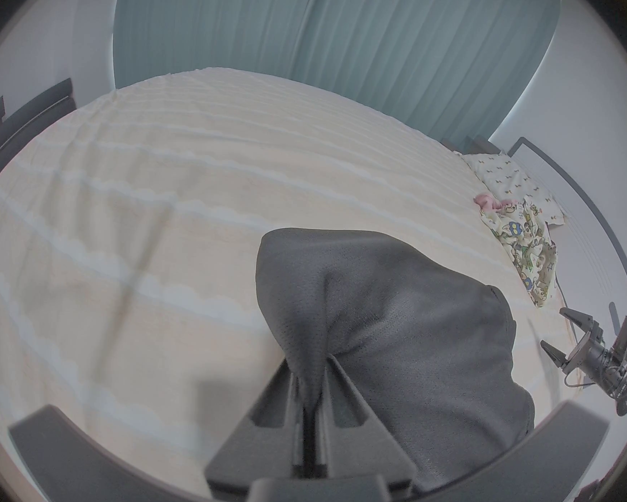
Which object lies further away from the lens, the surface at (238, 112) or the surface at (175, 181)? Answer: The surface at (238, 112)
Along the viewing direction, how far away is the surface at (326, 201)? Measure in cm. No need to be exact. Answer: About 20 centimeters
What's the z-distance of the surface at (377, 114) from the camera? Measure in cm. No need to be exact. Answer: About 79 centimeters
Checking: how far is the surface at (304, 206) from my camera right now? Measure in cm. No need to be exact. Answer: About 18 centimeters
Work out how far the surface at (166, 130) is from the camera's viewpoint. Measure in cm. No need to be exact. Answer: About 20 centimeters
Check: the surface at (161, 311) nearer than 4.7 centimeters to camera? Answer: Nope
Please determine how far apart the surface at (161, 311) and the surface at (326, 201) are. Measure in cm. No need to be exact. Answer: About 18 centimeters
